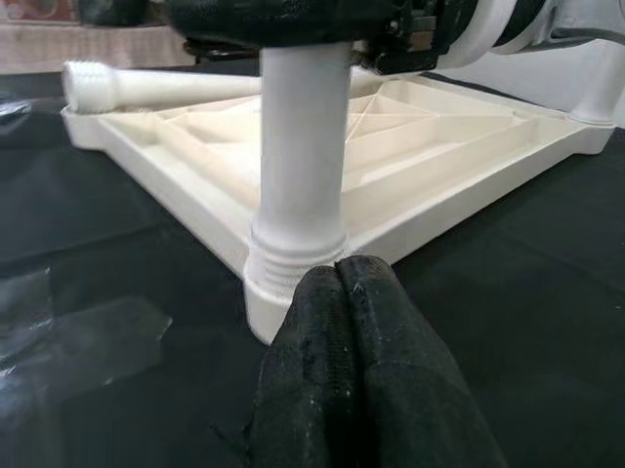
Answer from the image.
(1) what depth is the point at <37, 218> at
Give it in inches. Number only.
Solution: 10.4
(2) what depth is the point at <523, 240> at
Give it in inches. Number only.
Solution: 10.9
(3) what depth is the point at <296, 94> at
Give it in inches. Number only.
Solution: 4.8
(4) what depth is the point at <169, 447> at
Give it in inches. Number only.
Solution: 5.7
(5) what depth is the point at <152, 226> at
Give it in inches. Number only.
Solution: 10.5
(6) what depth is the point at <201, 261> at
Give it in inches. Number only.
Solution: 9.3
